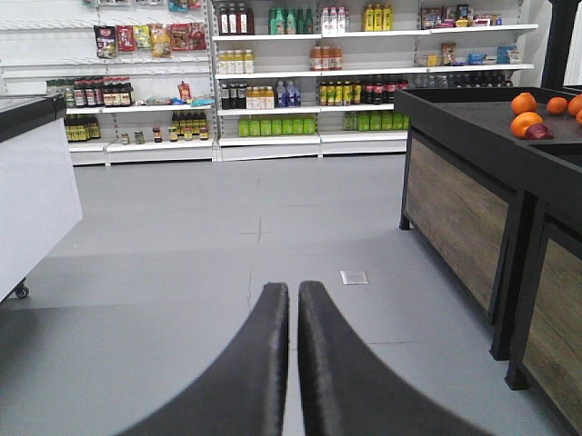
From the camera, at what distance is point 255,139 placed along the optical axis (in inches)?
156.06

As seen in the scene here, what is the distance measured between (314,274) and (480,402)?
883 mm

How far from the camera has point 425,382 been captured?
1397mm

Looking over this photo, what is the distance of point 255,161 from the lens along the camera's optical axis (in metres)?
3.883

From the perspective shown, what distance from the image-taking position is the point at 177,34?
12.723 ft

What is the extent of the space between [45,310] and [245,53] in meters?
2.590

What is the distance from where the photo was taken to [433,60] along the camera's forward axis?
393.8 centimetres

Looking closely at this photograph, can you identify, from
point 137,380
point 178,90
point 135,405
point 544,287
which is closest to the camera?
point 544,287

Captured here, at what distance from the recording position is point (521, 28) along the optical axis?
3.814 meters

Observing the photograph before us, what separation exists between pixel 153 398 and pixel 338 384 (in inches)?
58.34

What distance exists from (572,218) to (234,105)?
323.2 cm

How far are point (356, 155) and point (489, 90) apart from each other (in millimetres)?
1794

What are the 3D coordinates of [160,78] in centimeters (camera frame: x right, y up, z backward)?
(-113.5, 111.1, -402.3)

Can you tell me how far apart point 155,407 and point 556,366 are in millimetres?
1101

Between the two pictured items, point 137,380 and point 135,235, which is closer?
point 137,380

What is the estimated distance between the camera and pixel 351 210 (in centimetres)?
275.6

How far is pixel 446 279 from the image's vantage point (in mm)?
1962

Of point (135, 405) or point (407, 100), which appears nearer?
point (135, 405)

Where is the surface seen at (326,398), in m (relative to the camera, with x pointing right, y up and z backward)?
(0.006, -0.029, -0.068)

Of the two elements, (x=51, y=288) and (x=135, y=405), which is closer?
(x=135, y=405)

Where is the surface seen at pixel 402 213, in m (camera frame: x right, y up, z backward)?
(0.624, -0.060, -2.455)

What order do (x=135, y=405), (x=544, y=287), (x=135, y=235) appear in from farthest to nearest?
1. (x=135, y=235)
2. (x=135, y=405)
3. (x=544, y=287)

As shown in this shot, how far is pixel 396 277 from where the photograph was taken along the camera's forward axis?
1.994 metres
